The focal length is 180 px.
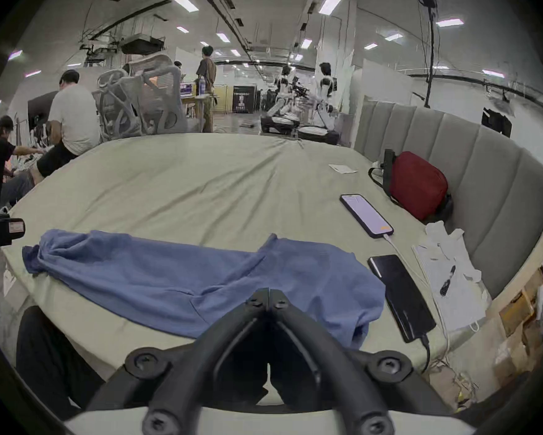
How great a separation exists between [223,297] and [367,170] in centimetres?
74.7

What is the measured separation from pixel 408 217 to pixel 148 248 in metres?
0.613

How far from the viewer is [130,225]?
281 millimetres

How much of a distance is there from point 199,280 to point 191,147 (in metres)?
0.707

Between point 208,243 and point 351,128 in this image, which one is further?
point 351,128

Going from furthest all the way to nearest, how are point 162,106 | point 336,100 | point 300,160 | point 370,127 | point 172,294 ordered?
point 336,100
point 162,106
point 370,127
point 300,160
point 172,294

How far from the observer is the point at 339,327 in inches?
6.15

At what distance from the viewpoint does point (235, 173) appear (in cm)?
51.1

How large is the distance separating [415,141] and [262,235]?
679 millimetres

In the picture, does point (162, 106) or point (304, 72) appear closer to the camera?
point (162, 106)

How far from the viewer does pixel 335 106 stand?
265.1 cm

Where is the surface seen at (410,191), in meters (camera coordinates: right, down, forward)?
(0.426, -0.076, 0.430)

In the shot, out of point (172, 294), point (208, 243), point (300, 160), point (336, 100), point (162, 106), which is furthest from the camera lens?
point (336, 100)

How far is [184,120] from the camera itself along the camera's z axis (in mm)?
1082

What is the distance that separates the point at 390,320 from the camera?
0.620 feet

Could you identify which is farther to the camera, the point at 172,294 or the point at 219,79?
the point at 219,79

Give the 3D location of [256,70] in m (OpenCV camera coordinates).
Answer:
(-0.549, -5.402, 4.987)

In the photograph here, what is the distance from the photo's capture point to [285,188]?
46.2 centimetres

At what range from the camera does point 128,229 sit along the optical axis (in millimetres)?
272

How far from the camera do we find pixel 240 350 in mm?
62

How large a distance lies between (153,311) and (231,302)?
0.323 ft

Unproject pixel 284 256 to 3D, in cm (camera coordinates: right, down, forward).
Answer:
(1.9, 5.6, 24.8)

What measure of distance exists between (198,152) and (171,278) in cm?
59.4
